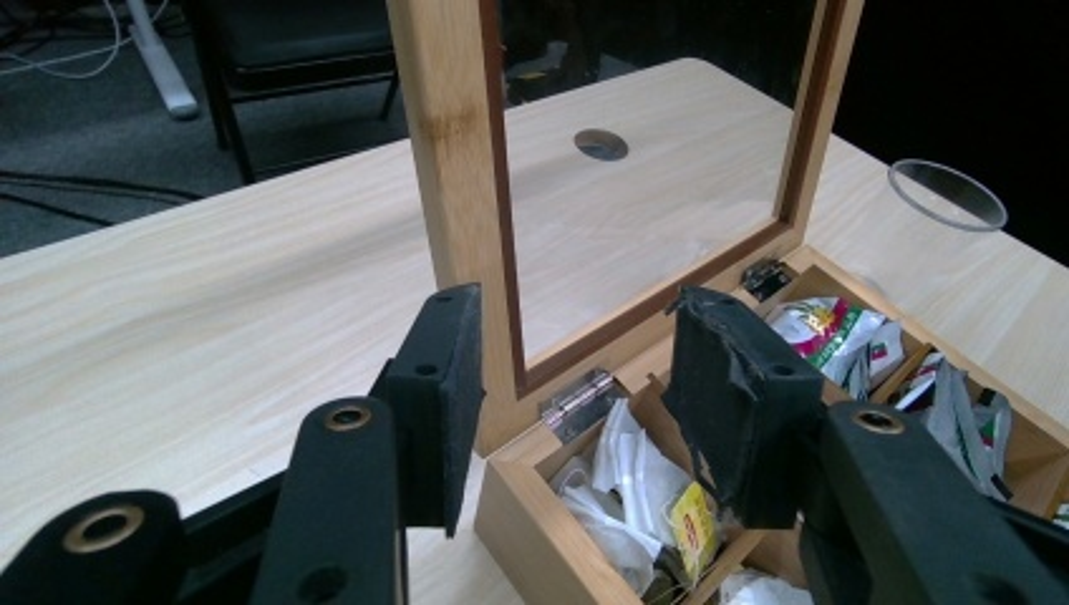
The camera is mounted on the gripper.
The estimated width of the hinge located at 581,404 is 1.8 centimetres.
